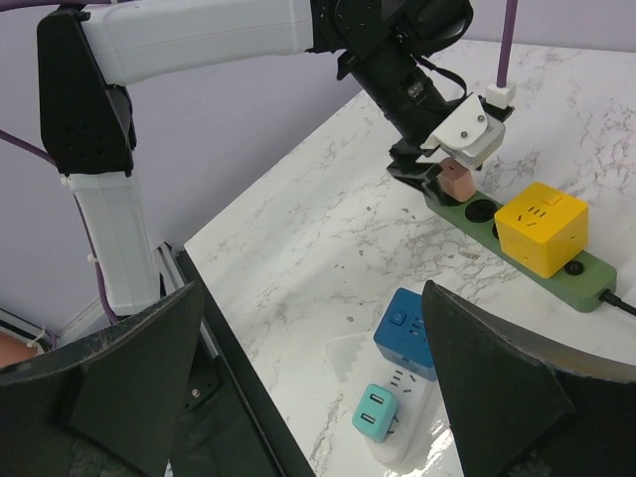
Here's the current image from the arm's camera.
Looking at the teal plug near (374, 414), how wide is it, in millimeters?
Probably around 32 mm.

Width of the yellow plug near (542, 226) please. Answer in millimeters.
Probably around 84 mm.

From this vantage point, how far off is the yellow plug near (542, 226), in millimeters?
I'd say 356 mm.

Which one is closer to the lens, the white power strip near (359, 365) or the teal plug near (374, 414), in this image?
I'd say the teal plug.

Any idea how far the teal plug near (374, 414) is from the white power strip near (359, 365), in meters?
About 0.076 m.

